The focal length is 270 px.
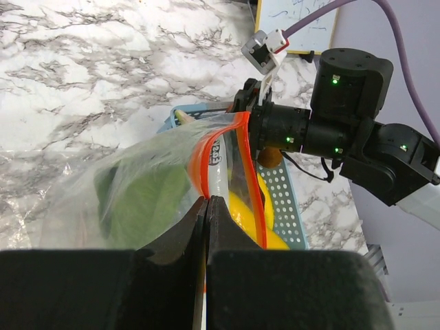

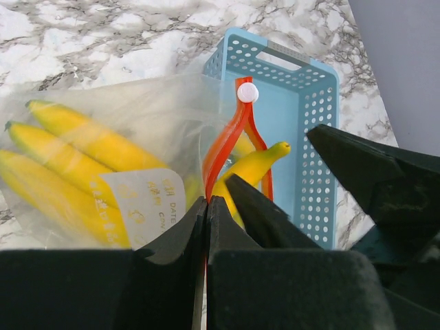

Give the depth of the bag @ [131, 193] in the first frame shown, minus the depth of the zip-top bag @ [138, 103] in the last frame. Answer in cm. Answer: -16.2 cm
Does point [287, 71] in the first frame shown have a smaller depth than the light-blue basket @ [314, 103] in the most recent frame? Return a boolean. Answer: False
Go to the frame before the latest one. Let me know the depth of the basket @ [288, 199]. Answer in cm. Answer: 50.4 cm
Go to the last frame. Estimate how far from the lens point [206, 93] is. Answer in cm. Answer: 39.2 cm
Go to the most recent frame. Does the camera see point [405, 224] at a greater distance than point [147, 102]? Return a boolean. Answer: False
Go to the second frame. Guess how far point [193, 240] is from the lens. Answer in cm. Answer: 8.7 cm
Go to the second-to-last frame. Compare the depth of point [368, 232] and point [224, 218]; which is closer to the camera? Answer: Point [224, 218]
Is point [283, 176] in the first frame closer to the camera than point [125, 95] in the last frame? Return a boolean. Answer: False
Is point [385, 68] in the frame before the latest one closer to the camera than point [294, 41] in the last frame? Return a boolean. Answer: True
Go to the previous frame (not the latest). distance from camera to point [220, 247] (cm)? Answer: 7.7 cm
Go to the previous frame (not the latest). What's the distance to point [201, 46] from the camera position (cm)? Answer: 53.8 cm
